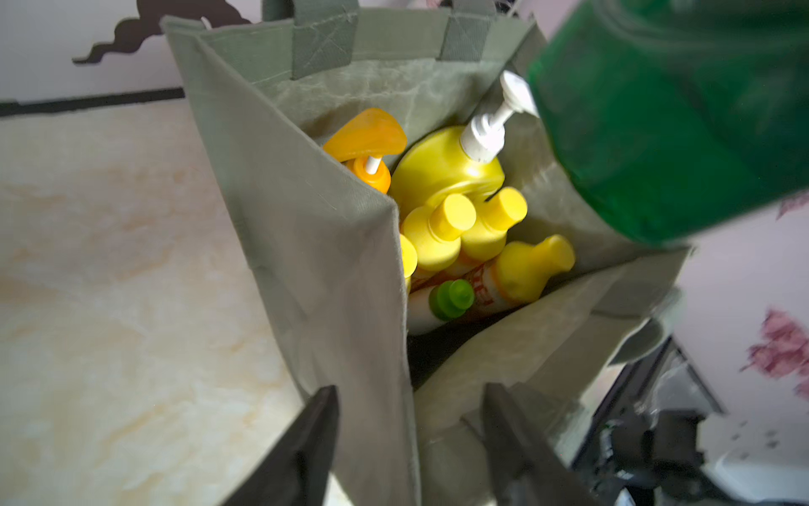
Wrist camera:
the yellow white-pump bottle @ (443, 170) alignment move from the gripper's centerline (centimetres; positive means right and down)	3.3, -2.6
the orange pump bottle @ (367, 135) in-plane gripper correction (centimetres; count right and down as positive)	-2.4, -6.5
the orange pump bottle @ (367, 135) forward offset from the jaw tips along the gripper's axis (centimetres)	11.5
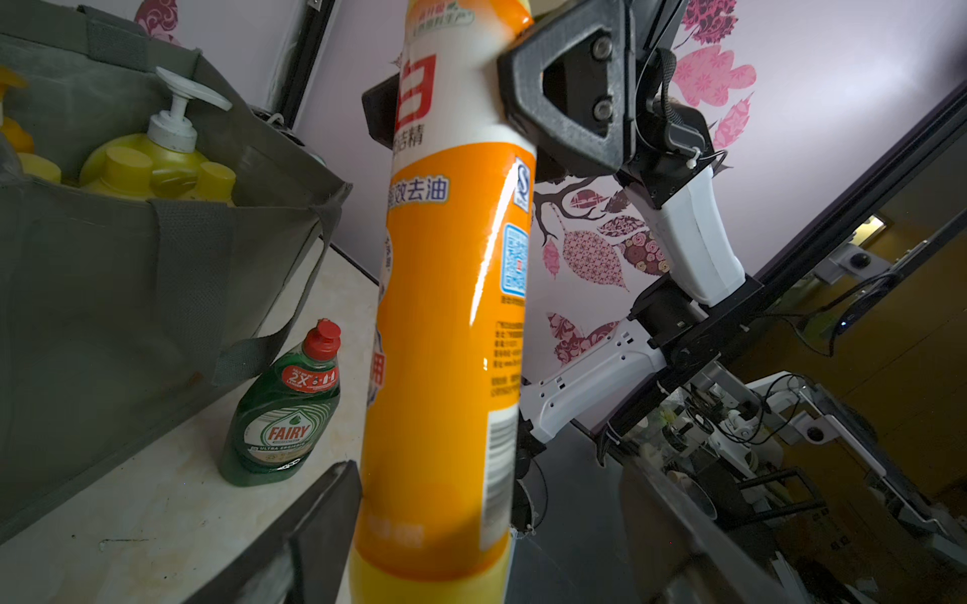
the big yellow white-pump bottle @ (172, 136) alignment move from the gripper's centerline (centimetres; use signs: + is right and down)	-31.5, -6.4
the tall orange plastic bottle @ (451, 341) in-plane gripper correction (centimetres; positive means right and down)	-1.0, -3.4
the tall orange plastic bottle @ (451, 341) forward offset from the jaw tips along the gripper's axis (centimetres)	1.5
